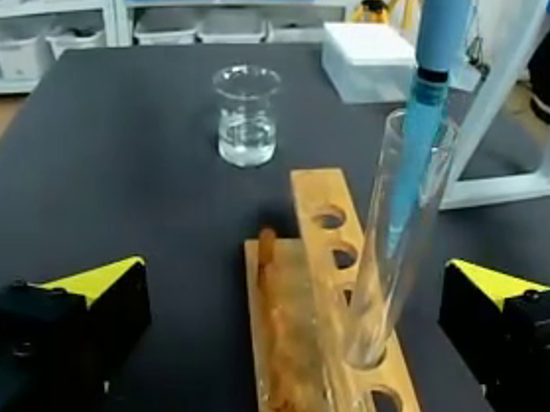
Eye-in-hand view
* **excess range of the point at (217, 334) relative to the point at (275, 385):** 44 millimetres
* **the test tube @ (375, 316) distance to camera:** 153 millimetres
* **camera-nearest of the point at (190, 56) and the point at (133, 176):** the point at (133, 176)
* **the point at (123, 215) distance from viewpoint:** 358 millimetres
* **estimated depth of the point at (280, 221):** 363 millimetres
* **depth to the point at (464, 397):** 240 millimetres
